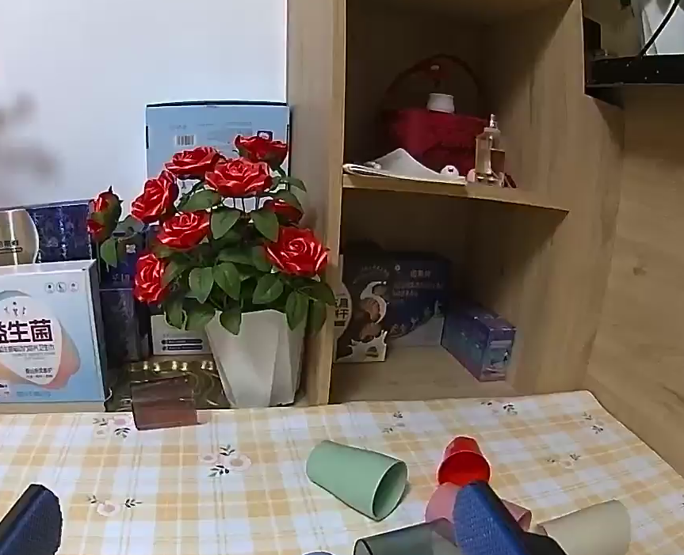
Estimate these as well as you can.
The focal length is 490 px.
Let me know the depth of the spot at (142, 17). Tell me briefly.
Close to 853 millimetres.
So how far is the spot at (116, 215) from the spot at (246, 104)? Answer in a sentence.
My estimate is 351 millimetres.
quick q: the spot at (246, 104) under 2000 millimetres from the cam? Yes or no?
Yes
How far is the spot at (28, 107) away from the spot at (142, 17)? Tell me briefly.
Around 306 millimetres, point to point.
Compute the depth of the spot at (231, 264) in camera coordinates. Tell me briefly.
588 millimetres.
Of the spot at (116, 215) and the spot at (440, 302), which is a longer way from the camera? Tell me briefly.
The spot at (440, 302), I'd say.
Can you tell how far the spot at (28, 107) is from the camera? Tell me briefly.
Roughly 832 millimetres.
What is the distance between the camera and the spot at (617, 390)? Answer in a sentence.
It's 796 millimetres away.
